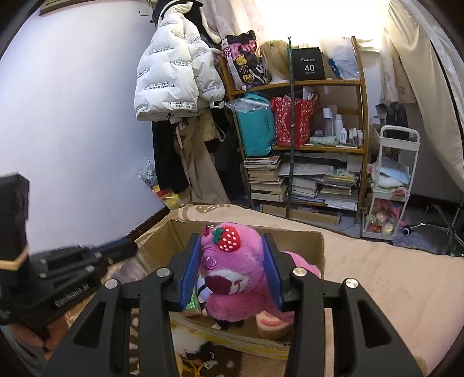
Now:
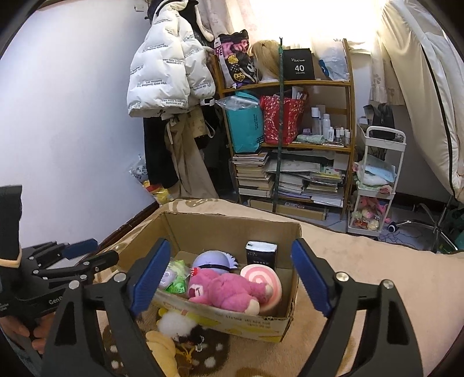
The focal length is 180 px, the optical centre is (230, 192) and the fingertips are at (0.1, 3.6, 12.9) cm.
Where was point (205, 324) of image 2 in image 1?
[216, 341]
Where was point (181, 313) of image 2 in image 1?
[189, 331]
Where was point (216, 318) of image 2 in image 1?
[227, 339]
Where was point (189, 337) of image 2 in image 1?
[198, 355]
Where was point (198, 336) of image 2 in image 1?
[208, 353]
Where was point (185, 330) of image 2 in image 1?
[193, 347]
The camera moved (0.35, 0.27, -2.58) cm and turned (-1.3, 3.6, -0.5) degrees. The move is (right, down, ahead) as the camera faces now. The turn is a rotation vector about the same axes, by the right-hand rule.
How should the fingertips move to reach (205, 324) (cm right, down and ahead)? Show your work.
Same point in image 1: (216, 341)
Lens distortion: too large to triangulate
Depth by eye ≈ 19.7 cm
Right of the camera ≈ -3.5 cm
Down from the camera ≈ 18.2 cm
Offset = (right, down, depth) − fingertips = (-3.5, 18.2, 19.7) − (0.1, 3.6, 12.9) = (-3.6, 14.6, 6.8) cm
Between the fingers? no
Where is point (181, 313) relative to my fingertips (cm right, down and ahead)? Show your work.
Same point in image 1: (189, 331)
Lens distortion: too large to triangulate
Depth by eye ≈ 20.2 cm
Right of the camera ≈ -6.9 cm
Down from the camera ≈ 17.0 cm
Offset = (right, down, depth) − fingertips = (-6.9, 17.0, 20.2) − (0.1, 3.6, 12.9) = (-7.0, 13.4, 7.3) cm
Between the fingers? no
